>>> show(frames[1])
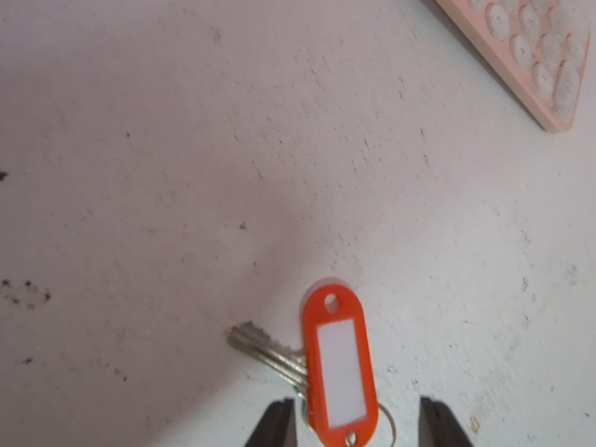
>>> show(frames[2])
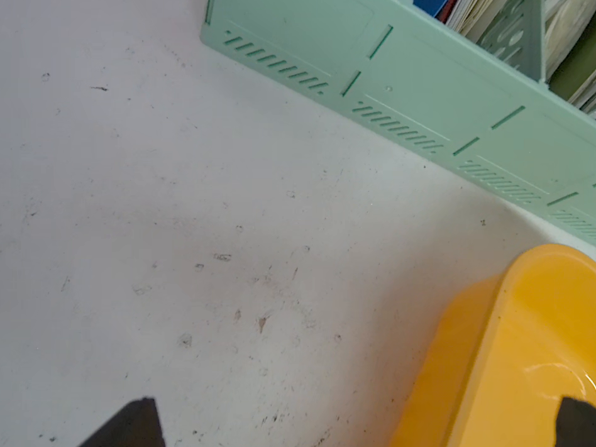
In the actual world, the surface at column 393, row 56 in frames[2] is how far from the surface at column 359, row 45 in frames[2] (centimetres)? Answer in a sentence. In the real scene, the surface at column 393, row 56 in frames[2] and the surface at column 359, row 45 in frames[2] are separated by 1.8 centimeters, point to point.
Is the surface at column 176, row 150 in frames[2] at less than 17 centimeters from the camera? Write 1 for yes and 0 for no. 0
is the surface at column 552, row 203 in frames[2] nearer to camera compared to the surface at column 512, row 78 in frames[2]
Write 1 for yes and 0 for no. 0
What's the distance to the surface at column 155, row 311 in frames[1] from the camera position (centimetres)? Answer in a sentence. The depth of the surface at column 155, row 311 in frames[1] is 12.8 centimeters.
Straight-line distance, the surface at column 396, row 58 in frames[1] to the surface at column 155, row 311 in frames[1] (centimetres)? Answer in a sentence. The 3D distance between the surface at column 396, row 58 in frames[1] and the surface at column 155, row 311 in frames[1] comes to 13.1 centimeters.
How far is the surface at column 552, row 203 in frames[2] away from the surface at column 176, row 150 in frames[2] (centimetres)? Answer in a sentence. The straight-line distance between the surface at column 552, row 203 in frames[2] and the surface at column 176, row 150 in frames[2] is 23.8 centimeters.
